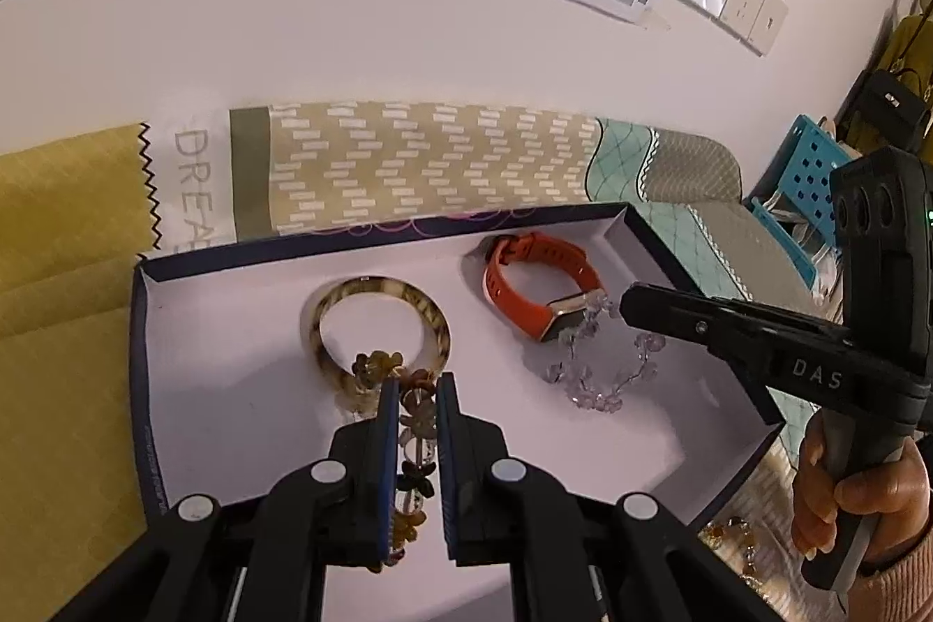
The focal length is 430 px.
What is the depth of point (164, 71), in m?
0.18
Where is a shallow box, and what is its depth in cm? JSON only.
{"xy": [217, 361], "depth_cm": 16.4}
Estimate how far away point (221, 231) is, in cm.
24.1
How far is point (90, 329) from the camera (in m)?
0.16
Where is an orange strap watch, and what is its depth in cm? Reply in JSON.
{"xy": [524, 256], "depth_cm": 24.4}
